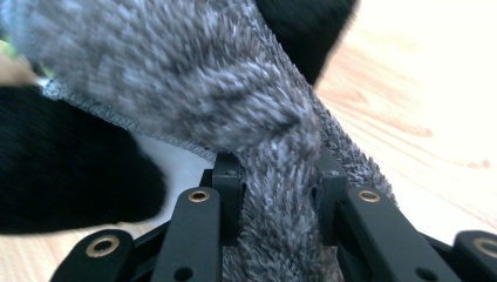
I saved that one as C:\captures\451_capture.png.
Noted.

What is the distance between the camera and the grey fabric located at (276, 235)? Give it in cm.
7.4 centimeters
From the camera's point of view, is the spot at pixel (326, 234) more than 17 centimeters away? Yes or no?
no
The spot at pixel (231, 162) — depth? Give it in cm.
8.1 centimeters
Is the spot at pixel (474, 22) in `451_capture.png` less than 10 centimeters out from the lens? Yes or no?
no
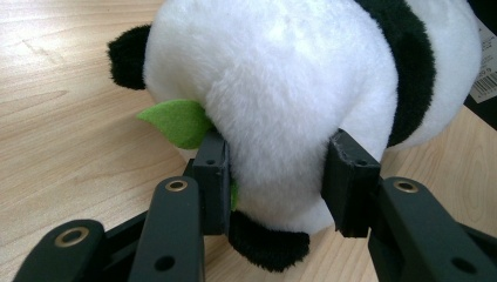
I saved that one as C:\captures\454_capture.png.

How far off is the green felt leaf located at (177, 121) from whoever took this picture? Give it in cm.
9.8 centimeters
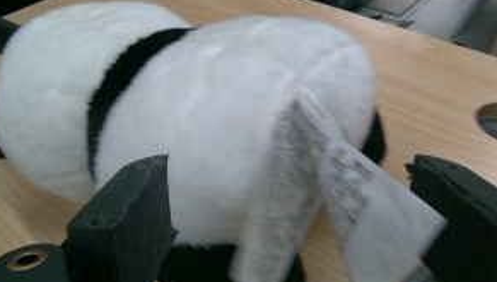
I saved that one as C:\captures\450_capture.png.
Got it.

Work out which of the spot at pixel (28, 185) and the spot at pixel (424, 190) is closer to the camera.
the spot at pixel (424, 190)
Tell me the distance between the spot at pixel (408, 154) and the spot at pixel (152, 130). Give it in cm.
19.1 centimeters
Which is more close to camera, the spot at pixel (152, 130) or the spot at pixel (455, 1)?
the spot at pixel (152, 130)
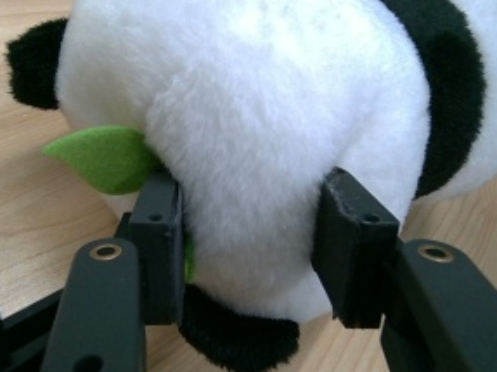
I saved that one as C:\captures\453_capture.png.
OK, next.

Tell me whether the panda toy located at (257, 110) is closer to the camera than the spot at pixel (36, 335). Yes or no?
no
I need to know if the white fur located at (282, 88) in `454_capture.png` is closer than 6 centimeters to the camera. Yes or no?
no
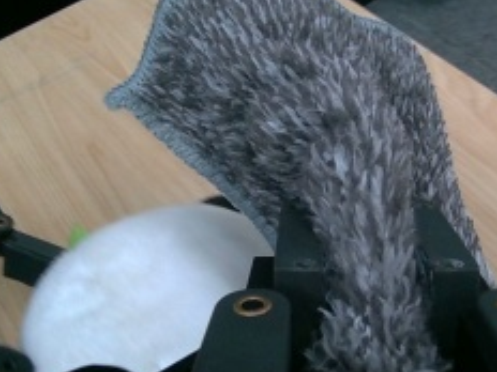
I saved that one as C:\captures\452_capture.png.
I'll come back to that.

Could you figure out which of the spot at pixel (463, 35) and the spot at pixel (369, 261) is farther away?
the spot at pixel (463, 35)
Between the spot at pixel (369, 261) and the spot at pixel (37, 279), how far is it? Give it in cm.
19.2 centimeters
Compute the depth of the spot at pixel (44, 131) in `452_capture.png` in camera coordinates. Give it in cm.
37.1 centimeters
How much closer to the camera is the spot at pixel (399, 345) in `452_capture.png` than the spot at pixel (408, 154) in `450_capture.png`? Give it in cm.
19.5 centimeters
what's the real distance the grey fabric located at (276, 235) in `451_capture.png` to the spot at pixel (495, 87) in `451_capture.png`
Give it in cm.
19.2 centimeters
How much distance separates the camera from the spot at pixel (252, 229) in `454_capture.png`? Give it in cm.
12.1 centimeters
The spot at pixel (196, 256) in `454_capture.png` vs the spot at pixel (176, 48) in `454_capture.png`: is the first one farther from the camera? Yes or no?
no
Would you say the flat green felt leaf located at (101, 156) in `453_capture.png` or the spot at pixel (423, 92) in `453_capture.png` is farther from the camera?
the spot at pixel (423, 92) in `453_capture.png`
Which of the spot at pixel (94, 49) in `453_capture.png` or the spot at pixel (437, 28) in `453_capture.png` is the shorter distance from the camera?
the spot at pixel (94, 49) in `453_capture.png`
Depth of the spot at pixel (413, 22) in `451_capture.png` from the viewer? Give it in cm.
20.4 centimeters
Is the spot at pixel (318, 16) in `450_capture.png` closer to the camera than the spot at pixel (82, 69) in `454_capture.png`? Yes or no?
no
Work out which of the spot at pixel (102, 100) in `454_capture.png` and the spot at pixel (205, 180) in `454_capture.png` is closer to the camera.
the spot at pixel (205, 180) in `454_capture.png`
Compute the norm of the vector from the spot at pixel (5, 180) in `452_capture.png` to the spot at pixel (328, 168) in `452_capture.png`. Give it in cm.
32.0 centimeters
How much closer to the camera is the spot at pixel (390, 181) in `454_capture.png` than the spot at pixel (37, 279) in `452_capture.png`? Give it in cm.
15.7 centimeters
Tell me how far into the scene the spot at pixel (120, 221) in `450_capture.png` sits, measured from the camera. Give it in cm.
6.9 centimeters
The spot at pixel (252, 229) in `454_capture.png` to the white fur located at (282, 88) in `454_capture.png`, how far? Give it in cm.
6.8 centimeters
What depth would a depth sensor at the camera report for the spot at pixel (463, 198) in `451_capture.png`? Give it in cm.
14.4 centimeters
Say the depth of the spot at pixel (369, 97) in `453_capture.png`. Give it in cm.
11.4 centimeters
